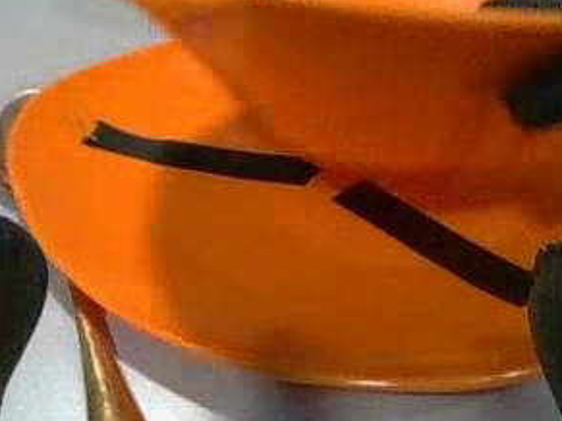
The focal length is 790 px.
Let me know the depth of the spot at pixel (302, 244). 26.1 cm
closer to camera: the spot at pixel (547, 211) or the spot at pixel (394, 340)? the spot at pixel (394, 340)
How far does the spot at pixel (499, 217) lie from the point of view of this shot? 26.9 cm
Depth of the spot at pixel (348, 273) from the viewer? 25.1 cm
What's the distance between the spot at pixel (547, 211) and the spot at pixel (499, 217)? 1.7 cm
What is the depth value of the spot at pixel (508, 290)? 24.3 cm
Need depth of the spot at pixel (201, 213) from the camera. 27.3 cm
